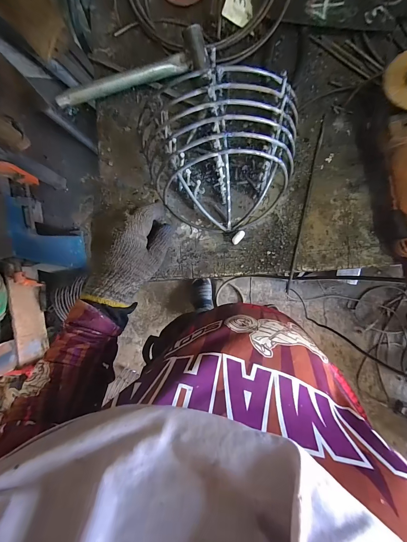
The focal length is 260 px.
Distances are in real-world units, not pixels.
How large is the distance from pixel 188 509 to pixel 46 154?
1.60 metres

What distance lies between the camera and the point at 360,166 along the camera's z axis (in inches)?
16.21

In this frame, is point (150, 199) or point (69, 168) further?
point (69, 168)

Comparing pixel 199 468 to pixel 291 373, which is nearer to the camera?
pixel 199 468

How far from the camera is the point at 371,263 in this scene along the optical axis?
40.3cm

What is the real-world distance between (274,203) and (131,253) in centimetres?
23.8

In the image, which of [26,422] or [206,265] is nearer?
[26,422]

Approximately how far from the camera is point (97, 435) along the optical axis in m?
0.16

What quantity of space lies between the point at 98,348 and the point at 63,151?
4.686 ft

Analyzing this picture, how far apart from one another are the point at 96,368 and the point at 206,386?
0.608 feet

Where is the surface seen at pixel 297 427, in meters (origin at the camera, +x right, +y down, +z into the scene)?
(0.076, 0.127, 0.207)

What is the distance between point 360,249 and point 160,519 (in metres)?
0.41

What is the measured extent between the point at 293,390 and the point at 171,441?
135 mm

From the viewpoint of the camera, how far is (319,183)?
0.41 metres

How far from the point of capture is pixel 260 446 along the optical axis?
0.511 feet

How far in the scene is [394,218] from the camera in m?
0.36

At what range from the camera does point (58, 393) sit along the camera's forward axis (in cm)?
29.7

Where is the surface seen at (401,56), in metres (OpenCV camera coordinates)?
(0.248, -0.268, 0.321)

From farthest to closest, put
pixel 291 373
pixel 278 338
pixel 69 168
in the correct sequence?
pixel 69 168 → pixel 278 338 → pixel 291 373

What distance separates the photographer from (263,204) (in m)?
0.42

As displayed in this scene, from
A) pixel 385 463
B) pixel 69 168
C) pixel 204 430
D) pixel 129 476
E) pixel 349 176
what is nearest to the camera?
pixel 129 476

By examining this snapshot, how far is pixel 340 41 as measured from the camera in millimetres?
407

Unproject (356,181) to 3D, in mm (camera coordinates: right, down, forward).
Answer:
(243, -142, 408)
